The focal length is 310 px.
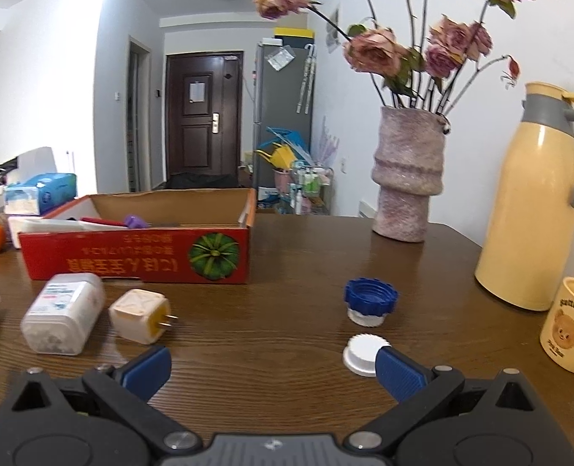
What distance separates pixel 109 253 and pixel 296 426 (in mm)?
285

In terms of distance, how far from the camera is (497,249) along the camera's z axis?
1.192 feet

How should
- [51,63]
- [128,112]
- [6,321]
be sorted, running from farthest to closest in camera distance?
[128,112] → [51,63] → [6,321]

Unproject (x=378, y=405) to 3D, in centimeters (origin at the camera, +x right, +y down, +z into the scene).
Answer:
(6.9, 12.4, 19.7)

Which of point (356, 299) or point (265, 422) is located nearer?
point (265, 422)

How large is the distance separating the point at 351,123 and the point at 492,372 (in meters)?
1.696

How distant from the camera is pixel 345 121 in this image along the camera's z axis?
184.3 cm

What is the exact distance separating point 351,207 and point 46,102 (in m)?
2.789

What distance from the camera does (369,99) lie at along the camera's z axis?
4.691ft

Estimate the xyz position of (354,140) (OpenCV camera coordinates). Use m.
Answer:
(0.375, -0.524, 1.688)

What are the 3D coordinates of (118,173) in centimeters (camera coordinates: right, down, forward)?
(-175.2, -67.7, 294.5)

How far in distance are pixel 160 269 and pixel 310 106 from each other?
284.5 cm

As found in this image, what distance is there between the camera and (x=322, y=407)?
0.196m

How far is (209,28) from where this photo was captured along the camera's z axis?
3815 mm

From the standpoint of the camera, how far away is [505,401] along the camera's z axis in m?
0.066

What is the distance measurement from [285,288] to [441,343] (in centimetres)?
18.5

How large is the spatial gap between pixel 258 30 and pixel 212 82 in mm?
1046

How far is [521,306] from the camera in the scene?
0.331 meters

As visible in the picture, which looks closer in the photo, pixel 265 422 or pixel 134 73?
pixel 265 422

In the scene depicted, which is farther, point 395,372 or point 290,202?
point 290,202

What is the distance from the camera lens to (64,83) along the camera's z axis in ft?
6.738

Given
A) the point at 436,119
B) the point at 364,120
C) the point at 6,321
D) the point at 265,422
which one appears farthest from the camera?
the point at 364,120

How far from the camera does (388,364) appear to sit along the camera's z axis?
0.113 meters
